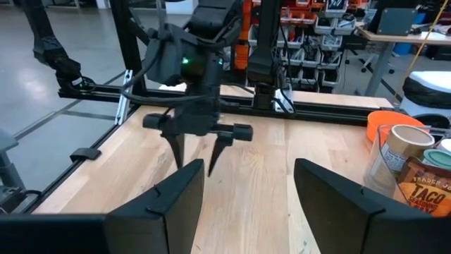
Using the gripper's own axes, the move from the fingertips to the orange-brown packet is 25.0 centimetres to the right, 11.1 centimetres down and 16.0 centimetres forward.
